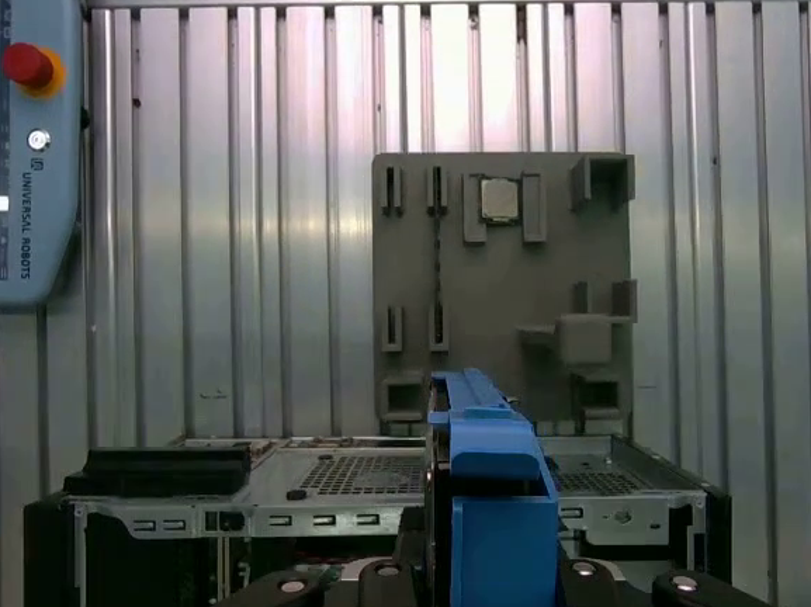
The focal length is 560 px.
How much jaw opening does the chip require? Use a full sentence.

The span of the chip from edge to edge is 2.9 cm.

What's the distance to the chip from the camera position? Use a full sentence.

The photo places the chip at a depth of 44.2 cm.

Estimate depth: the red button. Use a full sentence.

The depth of the red button is 39.6 cm.

